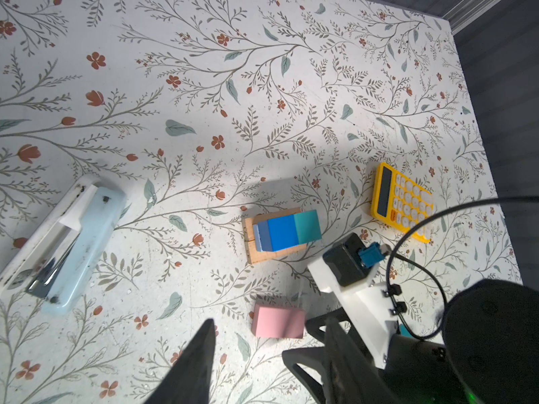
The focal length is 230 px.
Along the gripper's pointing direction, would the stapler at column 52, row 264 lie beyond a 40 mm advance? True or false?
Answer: True
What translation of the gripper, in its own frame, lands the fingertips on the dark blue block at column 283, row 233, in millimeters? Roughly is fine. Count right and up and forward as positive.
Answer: 17, -39, 127
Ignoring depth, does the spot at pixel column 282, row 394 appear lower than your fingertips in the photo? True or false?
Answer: True
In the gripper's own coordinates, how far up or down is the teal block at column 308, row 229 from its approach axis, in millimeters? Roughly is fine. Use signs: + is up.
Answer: -42
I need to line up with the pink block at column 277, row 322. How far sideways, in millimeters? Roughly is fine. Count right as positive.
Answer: 11
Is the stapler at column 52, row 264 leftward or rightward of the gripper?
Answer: left
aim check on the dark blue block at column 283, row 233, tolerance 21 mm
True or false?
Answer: False
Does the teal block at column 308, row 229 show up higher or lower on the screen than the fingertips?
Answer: Higher
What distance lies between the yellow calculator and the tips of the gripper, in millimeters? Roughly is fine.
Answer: 349
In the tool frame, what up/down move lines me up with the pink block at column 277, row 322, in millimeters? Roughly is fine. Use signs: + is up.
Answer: -140
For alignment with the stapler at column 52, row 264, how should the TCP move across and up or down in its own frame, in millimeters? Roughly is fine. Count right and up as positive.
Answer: -171, -35
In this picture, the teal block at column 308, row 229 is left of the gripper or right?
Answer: right
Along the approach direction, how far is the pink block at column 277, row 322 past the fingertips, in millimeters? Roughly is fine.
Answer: 111
